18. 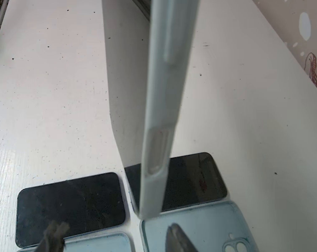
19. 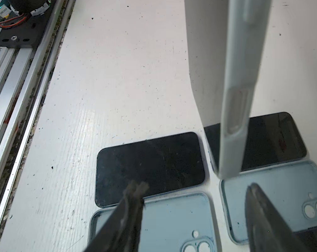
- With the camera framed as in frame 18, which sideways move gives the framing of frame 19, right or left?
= left
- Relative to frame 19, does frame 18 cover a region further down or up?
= up
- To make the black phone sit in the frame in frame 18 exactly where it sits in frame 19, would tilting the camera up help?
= no
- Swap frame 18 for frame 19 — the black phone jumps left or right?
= right
